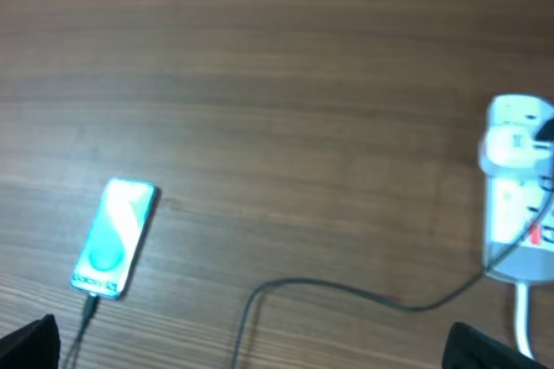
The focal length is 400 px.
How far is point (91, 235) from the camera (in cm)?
49.7
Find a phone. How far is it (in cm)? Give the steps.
Position in the image: (114, 242)
Opposite edges: (95, 293), (132, 181)
Apparent size = √((132 − 95)² + (293 − 181)²) = 118 px
True size ≈ 14.4 cm
Distance from the camera = focal length × true size ÷ apparent size = 400 × 14.4 ÷ 118 = 48.8 cm
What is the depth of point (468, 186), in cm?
43.5
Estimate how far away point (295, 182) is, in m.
0.478
